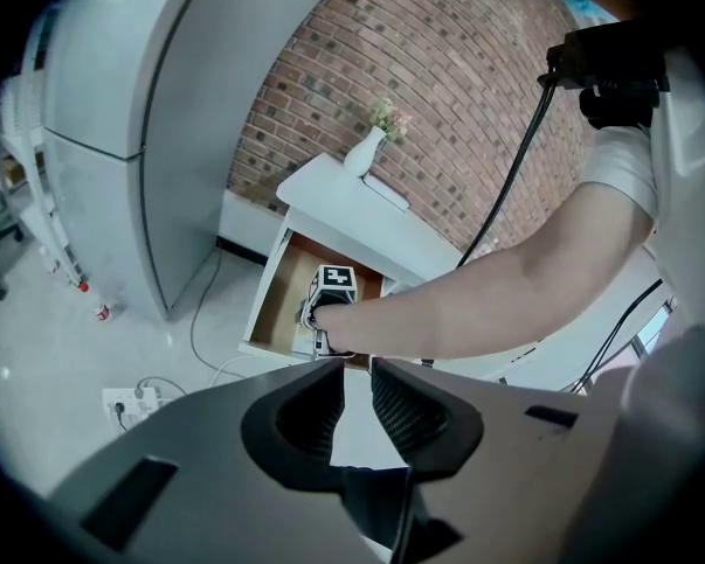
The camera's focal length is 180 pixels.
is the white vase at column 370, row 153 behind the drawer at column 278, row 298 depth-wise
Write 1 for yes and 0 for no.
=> 1
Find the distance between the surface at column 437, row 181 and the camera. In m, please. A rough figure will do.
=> 0.82 metres
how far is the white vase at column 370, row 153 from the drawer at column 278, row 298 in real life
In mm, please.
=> 660 millimetres
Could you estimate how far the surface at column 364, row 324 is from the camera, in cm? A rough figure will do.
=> 24 centimetres
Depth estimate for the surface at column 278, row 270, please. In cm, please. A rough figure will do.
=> 47 centimetres
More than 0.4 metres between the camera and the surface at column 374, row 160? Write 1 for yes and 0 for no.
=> 1
